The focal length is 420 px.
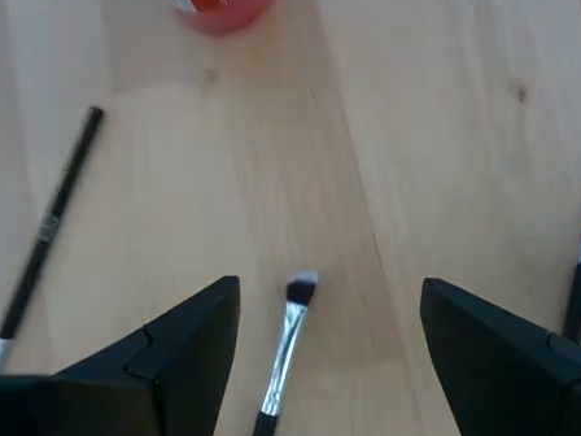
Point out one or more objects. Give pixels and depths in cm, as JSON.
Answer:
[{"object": "brush", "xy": [284, 348], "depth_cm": 15.8}]

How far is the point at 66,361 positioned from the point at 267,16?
167 mm

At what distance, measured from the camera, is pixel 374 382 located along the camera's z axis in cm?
15.3

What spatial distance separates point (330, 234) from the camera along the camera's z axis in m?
0.162

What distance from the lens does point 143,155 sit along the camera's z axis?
178 millimetres

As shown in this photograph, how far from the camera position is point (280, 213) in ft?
0.544

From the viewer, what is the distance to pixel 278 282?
0.534 ft

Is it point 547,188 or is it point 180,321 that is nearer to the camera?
point 180,321

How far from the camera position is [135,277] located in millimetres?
173

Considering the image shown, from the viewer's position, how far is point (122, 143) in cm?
18.1

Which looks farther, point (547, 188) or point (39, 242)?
point (39, 242)

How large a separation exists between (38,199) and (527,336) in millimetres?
192

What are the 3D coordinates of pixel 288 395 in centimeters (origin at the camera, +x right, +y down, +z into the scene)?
(-0.1, 6.7, 15.7)

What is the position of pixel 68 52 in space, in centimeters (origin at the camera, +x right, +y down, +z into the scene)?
(-10.2, -7.5, 19.1)

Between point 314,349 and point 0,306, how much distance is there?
138mm

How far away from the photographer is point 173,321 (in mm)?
78

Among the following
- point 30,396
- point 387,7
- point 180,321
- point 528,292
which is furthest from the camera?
point 387,7

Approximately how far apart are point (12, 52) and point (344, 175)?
167mm
